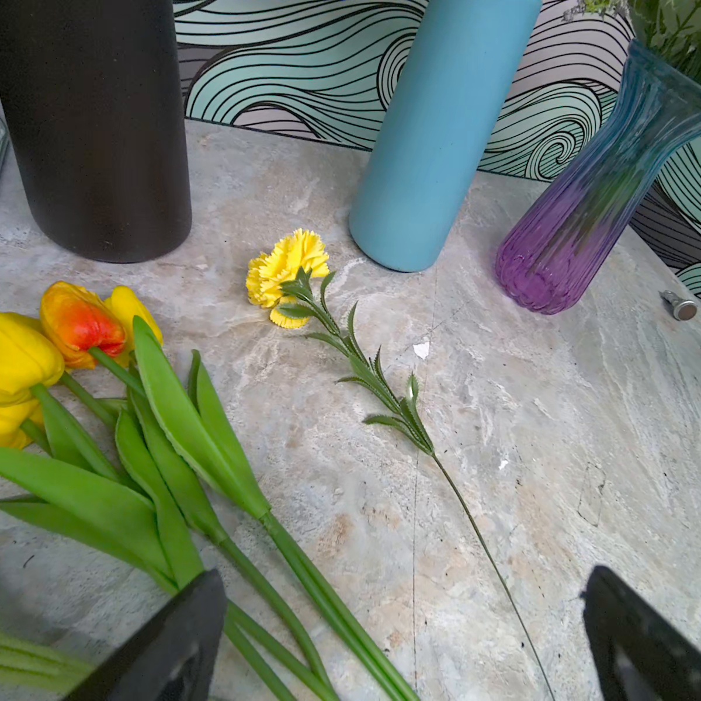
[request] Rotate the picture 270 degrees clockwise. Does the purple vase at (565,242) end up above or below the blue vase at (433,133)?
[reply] above
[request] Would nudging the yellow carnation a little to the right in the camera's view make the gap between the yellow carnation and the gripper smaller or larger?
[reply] smaller
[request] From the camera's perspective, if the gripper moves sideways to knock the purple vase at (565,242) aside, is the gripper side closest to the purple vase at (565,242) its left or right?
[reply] right
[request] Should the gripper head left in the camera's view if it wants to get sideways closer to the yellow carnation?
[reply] yes
